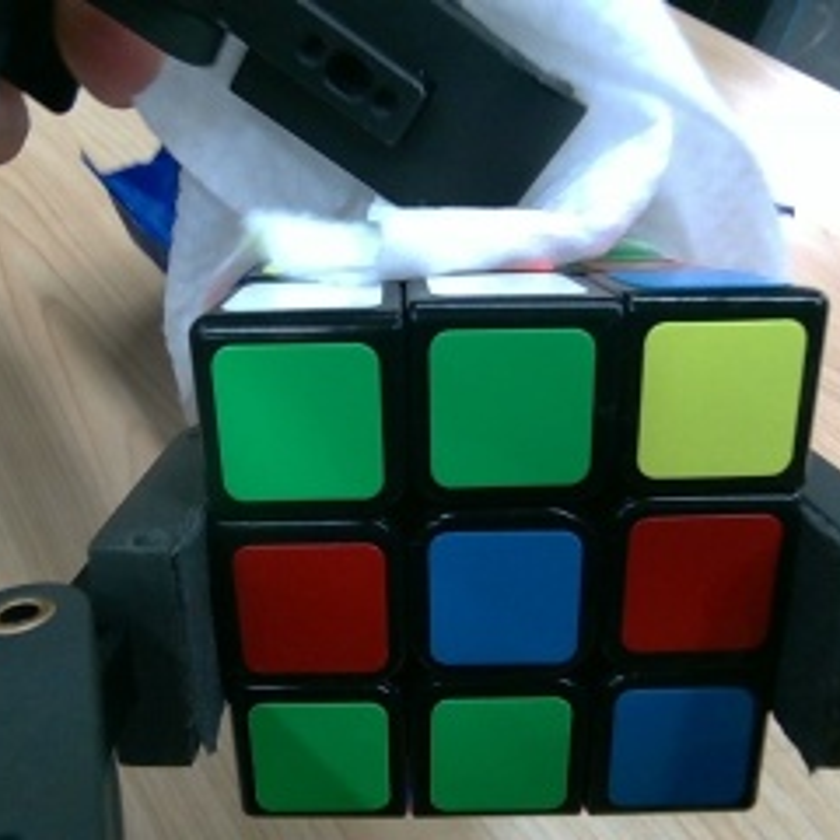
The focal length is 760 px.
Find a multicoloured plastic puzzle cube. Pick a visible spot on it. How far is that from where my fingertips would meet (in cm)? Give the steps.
Where the fingertips would meet: at (473, 464), depth ≈ 11.2 cm
Multicoloured plastic puzzle cube: at (505, 446), depth ≈ 7.3 cm
Forward = object depth − fingertip depth = 7.3 − 11.2 = -3.9 cm
Right of the fingertips ≈ 0.0 cm
Down from the fingertips ≈ -0.4 cm
Straight-line distance = √(forward² + right² + down²) = √((-3.9)² + 0.0² + (-0.4)²) = 3.9 cm
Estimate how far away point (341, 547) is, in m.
0.075
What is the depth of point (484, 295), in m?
0.070
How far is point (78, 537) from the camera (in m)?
0.176
